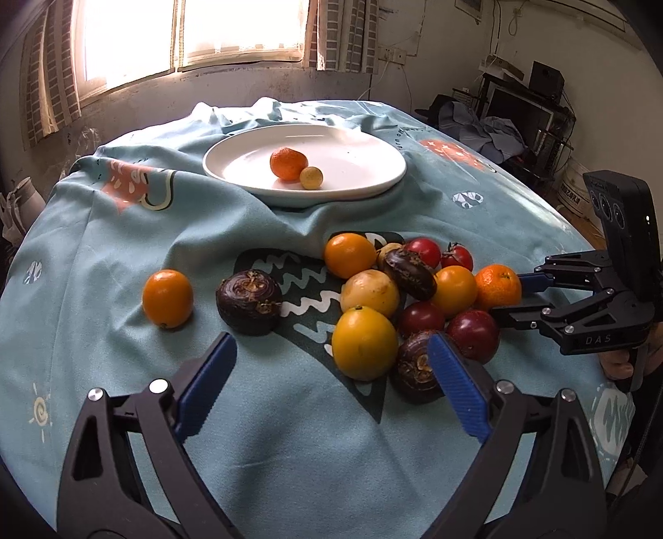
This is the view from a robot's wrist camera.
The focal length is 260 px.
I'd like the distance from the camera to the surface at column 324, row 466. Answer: about 4.0 inches
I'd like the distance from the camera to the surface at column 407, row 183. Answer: about 11.1 inches
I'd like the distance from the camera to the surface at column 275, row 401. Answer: about 4.9 inches
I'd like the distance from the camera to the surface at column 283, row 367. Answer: about 5.5 inches
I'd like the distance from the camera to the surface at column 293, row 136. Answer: about 14.8 inches
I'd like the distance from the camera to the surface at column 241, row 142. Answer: about 13.1 inches
